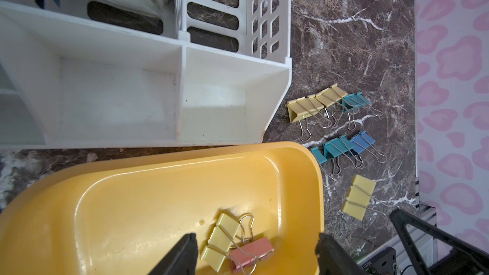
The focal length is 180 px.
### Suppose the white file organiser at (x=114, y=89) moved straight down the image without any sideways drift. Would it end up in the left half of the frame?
yes

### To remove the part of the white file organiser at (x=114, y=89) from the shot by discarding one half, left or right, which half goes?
left

